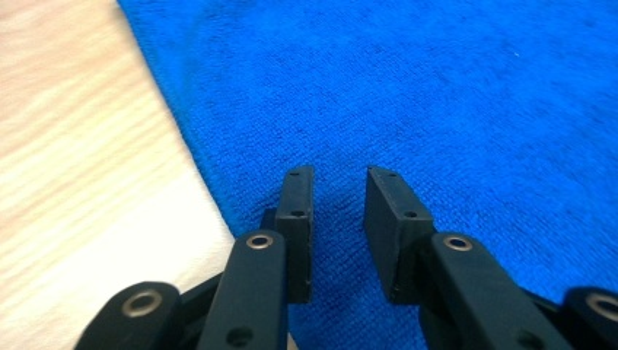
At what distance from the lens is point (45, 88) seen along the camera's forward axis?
0.466ft

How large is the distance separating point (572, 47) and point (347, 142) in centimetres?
14.9

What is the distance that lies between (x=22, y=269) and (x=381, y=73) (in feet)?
0.543

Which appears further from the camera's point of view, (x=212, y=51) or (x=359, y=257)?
(x=212, y=51)

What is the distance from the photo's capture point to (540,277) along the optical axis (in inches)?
4.01

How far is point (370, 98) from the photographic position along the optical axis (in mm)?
148

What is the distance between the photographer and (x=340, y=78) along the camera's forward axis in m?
0.152

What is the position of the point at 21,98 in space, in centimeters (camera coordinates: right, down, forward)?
(-12.8, -3.4, 13.9)

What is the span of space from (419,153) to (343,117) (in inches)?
1.43

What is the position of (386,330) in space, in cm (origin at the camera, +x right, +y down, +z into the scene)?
(2.3, 4.5, 9.1)

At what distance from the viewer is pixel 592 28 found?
0.182m

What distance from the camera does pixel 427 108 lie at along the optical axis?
5.84 inches

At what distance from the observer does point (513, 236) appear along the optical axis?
11.3 cm

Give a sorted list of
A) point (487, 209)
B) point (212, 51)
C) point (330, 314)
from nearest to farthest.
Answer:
point (330, 314)
point (487, 209)
point (212, 51)

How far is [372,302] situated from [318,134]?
0.070m

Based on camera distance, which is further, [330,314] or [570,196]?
[570,196]

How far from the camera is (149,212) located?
118 millimetres

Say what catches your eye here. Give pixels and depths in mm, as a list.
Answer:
- blue cloth [437,94]: 154 mm
